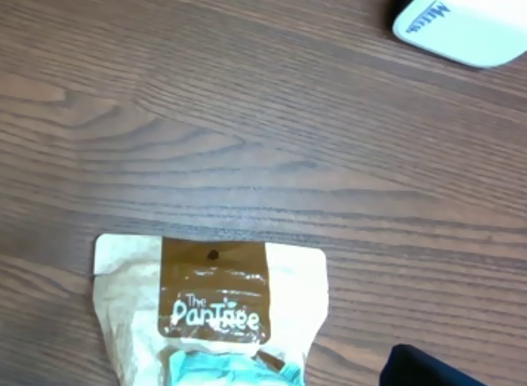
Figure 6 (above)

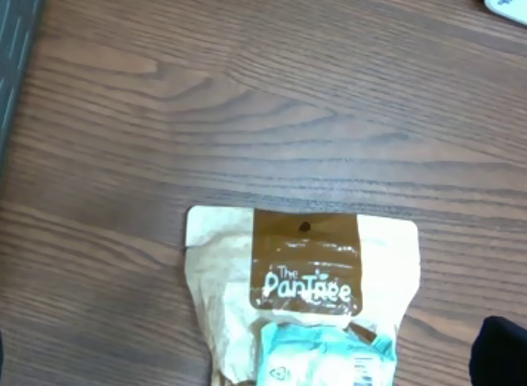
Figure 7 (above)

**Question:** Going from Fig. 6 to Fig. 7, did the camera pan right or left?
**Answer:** left

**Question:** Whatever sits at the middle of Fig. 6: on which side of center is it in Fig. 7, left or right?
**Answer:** right

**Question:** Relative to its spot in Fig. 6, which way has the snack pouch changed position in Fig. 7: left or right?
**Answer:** right

